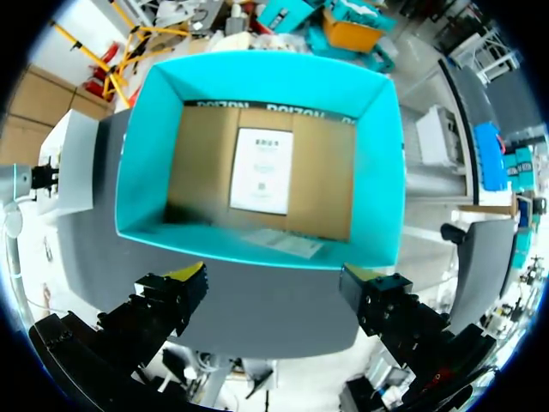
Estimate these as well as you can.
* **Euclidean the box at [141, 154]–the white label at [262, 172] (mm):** 224
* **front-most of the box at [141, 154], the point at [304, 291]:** box at [141, 154]
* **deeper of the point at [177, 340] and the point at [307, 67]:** point at [177, 340]
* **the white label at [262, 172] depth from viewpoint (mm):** 343
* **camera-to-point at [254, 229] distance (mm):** 341
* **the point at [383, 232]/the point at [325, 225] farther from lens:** point at [325, 225]
